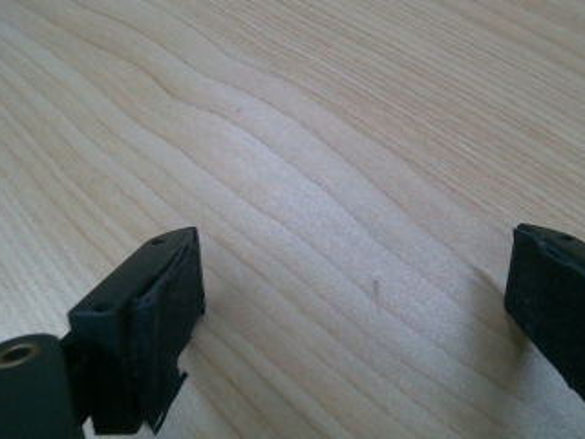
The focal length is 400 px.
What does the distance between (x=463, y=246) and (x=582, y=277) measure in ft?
0.148

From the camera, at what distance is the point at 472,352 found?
0.310ft

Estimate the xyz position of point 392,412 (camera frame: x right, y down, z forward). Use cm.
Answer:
(2.3, 4.4, 9.0)

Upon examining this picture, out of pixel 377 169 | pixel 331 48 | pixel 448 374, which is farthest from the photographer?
pixel 331 48

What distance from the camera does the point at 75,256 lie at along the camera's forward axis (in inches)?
4.47

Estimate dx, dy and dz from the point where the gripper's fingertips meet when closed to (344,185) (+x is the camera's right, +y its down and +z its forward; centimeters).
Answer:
(-0.1, -1.7, 0.8)

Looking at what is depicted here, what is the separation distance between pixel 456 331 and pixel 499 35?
120mm

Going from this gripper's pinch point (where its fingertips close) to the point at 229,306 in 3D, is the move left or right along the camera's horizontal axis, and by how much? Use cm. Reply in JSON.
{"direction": "left", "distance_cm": 3.3}

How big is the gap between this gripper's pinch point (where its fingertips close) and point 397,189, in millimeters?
23

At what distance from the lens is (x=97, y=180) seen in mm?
126

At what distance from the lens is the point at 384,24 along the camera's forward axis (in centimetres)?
15.6

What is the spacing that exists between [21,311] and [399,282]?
9.9cm

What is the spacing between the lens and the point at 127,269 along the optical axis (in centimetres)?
7.1

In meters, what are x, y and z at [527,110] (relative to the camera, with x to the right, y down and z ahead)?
(0.081, -0.037, 0.130)

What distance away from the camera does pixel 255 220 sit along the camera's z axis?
0.380ft

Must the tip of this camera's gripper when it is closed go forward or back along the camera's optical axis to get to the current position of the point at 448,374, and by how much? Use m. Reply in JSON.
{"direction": "back", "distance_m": 0.019}

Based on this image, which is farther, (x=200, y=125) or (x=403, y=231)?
(x=200, y=125)

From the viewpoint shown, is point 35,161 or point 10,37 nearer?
point 35,161

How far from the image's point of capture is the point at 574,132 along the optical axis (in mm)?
125

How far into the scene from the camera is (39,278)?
11.1 cm

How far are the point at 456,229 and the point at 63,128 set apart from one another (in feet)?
0.425

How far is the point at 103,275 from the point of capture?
0.110m

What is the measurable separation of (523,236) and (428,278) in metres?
0.031

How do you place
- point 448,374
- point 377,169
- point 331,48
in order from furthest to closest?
point 331,48 → point 377,169 → point 448,374

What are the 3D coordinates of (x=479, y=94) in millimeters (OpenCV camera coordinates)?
(66, -44, 135)

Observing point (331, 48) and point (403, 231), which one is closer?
point (403, 231)

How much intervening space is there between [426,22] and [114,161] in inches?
5.04
